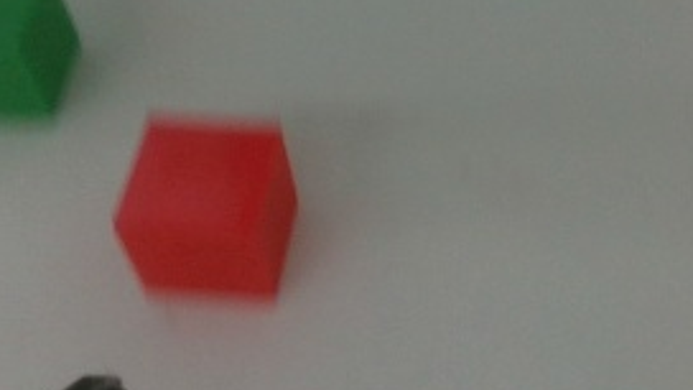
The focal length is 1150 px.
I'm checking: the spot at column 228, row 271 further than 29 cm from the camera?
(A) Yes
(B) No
(A)
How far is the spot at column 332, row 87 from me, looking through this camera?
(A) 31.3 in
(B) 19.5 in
(B)
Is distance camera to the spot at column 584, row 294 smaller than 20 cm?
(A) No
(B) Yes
(A)
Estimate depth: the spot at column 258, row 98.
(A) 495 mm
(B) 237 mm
(A)
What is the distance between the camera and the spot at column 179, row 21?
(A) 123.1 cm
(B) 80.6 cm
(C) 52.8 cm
(C)
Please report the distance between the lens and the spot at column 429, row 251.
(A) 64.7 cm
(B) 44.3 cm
(B)
